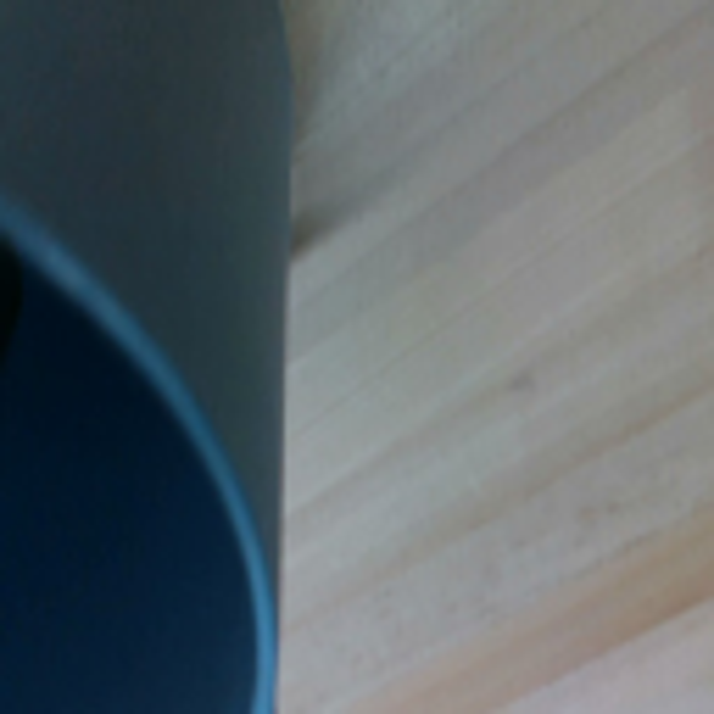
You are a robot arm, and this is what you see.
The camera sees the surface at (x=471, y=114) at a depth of 153 mm.
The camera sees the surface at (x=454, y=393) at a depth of 189 mm.
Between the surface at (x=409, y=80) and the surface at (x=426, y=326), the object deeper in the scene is the surface at (x=426, y=326).
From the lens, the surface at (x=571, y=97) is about 152 mm away.
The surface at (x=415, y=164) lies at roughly 158 mm from the camera.
